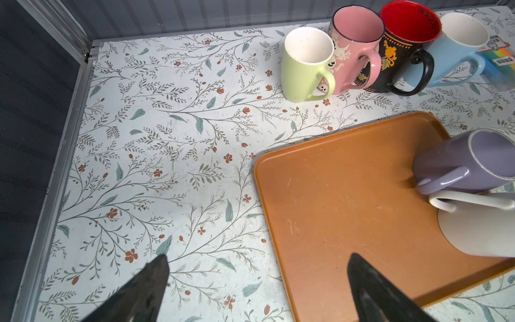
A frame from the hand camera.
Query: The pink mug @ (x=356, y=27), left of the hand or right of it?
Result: right
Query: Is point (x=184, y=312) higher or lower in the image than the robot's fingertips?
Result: lower
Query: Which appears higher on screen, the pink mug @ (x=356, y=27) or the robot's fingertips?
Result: the pink mug @ (x=356, y=27)
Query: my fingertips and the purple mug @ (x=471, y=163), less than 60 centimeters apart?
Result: yes
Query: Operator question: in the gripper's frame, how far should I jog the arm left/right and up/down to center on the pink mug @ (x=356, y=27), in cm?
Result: 18.3 right, then 14.4 up
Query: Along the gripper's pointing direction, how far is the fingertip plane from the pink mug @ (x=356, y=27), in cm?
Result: 32.8
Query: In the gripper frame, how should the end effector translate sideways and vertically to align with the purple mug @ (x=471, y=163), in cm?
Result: 29.4 right, then 2.5 down
